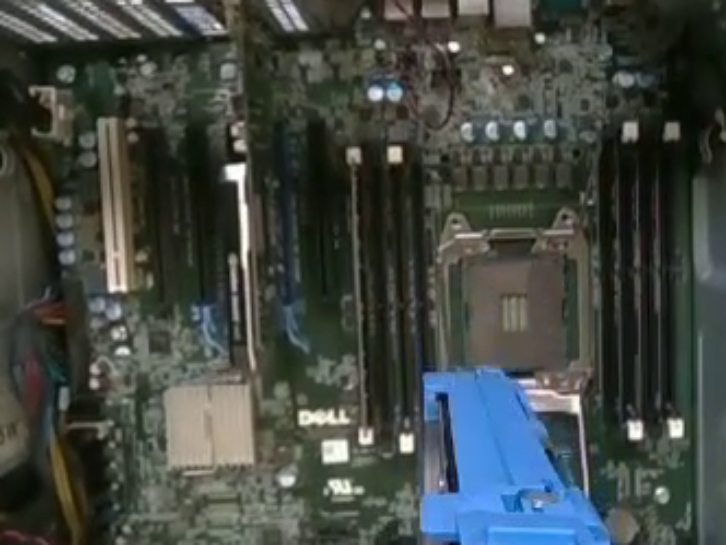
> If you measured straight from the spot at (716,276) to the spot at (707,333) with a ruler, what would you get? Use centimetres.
3.0 centimetres.
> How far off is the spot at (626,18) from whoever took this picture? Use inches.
17.0 inches.
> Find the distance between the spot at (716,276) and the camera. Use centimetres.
41.1 centimetres.
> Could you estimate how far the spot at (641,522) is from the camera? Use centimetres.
44.5 centimetres.
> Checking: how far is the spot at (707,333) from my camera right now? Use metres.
0.422 metres.
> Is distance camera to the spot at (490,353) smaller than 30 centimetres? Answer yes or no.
No.
